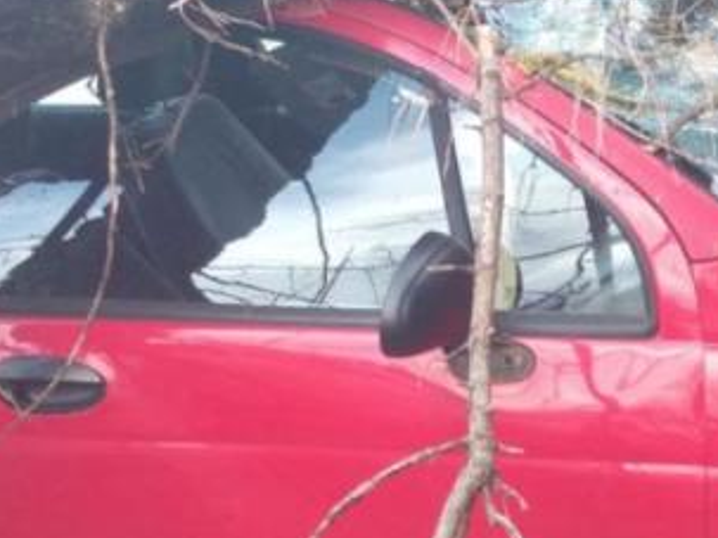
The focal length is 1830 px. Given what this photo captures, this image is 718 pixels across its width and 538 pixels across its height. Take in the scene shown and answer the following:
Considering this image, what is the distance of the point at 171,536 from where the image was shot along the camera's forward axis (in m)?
3.09

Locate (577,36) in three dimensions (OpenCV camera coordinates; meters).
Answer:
(0.38, -0.40, 3.17)

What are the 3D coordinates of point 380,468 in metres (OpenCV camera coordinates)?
(0.03, 0.33, 2.98)

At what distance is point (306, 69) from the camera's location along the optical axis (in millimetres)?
3219

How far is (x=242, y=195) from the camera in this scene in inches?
127

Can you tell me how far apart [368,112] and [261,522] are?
28.6 inches

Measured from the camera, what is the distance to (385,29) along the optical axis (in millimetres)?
3138

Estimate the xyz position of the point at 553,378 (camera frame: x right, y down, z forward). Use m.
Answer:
(0.31, 0.17, 2.92)

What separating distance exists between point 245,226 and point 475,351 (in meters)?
1.09

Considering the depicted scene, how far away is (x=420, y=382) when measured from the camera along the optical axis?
294 cm

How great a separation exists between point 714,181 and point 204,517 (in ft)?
3.35

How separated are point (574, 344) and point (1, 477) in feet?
3.31

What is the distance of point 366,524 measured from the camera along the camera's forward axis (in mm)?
3018

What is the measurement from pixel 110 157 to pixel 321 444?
604 mm

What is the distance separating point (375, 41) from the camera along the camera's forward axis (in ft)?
10.3

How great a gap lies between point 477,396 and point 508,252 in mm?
949

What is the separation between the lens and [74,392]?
3.10 metres

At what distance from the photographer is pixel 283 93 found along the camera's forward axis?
323 cm
